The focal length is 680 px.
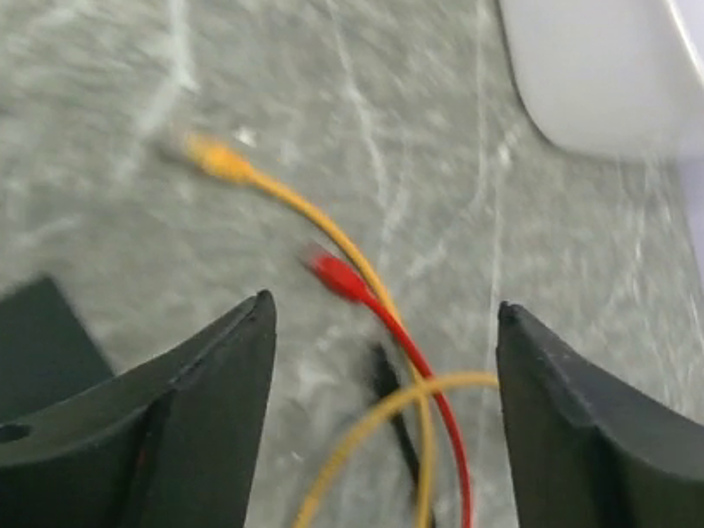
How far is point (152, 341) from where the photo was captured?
0.959 feet

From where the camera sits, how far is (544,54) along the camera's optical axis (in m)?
0.500

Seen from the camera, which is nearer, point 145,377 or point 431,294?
point 145,377

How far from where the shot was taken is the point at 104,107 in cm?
29.6

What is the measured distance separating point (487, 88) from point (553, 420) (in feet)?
1.460

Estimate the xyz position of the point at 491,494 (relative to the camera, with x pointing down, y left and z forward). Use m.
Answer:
(0.144, -0.087, 0.420)

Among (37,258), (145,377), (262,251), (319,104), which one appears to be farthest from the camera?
(319,104)

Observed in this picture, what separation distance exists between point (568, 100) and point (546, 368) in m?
0.444

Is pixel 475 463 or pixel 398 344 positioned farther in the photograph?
pixel 475 463

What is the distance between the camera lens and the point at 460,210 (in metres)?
0.452

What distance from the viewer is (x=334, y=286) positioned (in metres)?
0.356

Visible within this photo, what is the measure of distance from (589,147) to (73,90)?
1.327ft

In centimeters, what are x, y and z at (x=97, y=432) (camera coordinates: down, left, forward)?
(1.9, 2.9, 7.9)

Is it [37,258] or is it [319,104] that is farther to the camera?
[319,104]

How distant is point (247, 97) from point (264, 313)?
23.3cm

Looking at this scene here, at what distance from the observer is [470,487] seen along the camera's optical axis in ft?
1.341

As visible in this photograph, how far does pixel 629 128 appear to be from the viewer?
49.7cm

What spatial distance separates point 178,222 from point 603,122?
0.342 m

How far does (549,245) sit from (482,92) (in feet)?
0.430

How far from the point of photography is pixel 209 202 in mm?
323

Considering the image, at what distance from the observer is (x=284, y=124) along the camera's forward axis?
36.3cm

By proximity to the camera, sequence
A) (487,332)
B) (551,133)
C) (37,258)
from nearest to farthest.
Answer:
(37,258)
(487,332)
(551,133)

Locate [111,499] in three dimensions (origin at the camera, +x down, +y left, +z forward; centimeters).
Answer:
(2.4, 2.5, 7.3)
